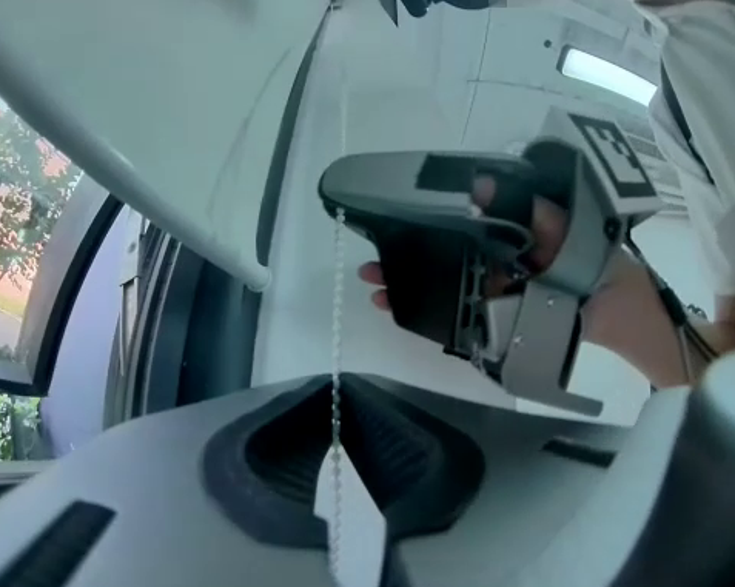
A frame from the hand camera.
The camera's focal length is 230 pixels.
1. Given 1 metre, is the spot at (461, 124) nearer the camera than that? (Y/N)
N.
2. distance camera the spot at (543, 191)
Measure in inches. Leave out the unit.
3.6
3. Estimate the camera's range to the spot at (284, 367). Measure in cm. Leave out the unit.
19.7
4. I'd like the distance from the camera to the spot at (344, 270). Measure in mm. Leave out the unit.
220
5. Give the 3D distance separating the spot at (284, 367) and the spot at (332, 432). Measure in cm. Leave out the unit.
10.8
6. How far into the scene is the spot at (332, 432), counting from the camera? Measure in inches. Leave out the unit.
4.2
